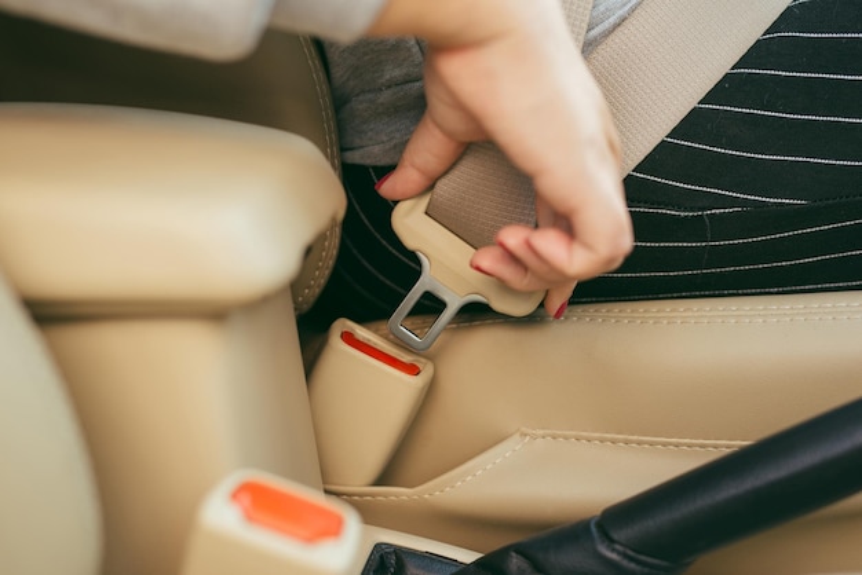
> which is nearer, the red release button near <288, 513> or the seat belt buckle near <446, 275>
The red release button.
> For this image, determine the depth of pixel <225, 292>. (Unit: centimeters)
43.1 centimeters.
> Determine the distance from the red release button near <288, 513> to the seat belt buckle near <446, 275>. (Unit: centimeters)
17.4 centimeters.
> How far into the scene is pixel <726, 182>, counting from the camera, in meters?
0.531 meters.
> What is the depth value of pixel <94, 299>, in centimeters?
43.4 centimeters.
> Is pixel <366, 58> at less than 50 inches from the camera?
Yep.
